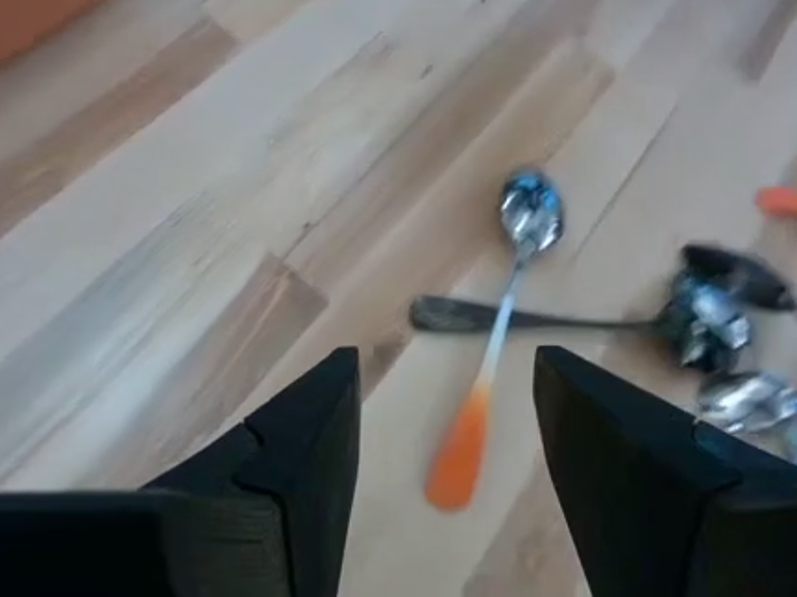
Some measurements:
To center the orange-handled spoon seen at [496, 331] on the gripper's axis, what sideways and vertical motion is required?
4.2 cm to the right, 8.2 cm down.
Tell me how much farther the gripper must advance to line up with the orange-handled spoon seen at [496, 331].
18.7 cm.
